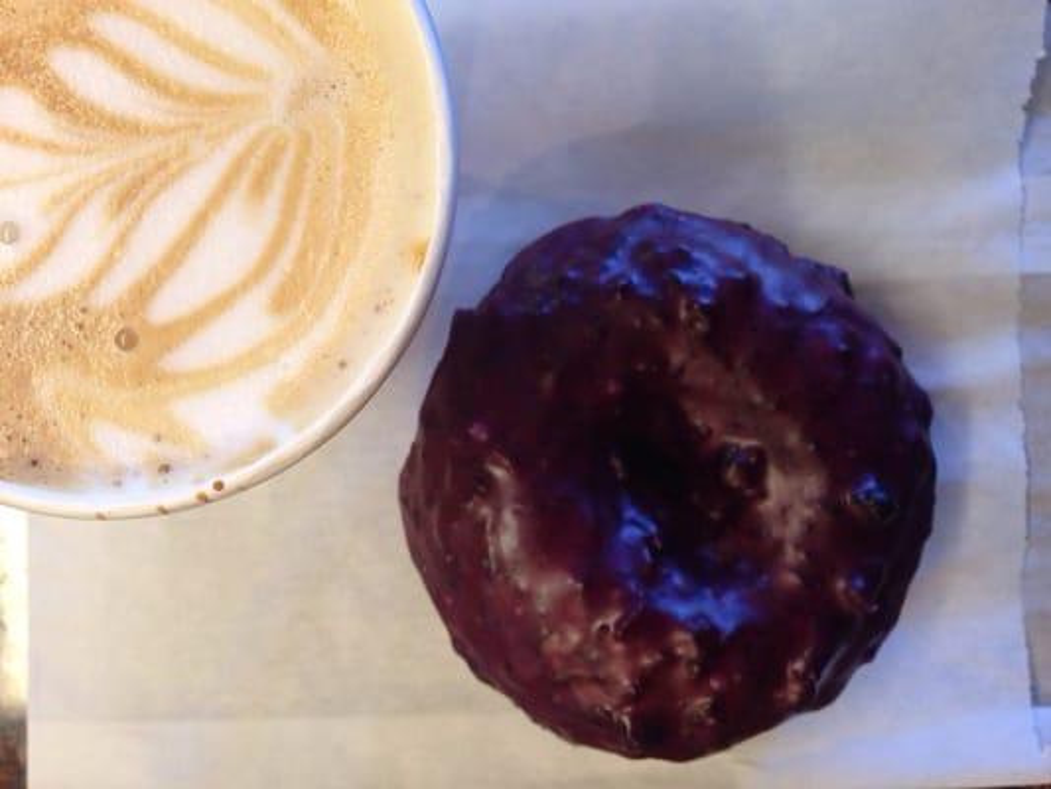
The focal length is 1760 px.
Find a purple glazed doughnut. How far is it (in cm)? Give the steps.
Location: (669, 486)
Edge pixels: (645, 754), (689, 217)
Apparent size = sqrt((689 - 645)^2 + (754 - 217)^2) = 539 px
True size: about 8.8 cm
Depth = focal length * true size / apparent size = 1760 * 8.8 / 539 = 28.7 cm
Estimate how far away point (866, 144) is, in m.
0.330
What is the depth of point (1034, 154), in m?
0.332
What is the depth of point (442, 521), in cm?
29.6
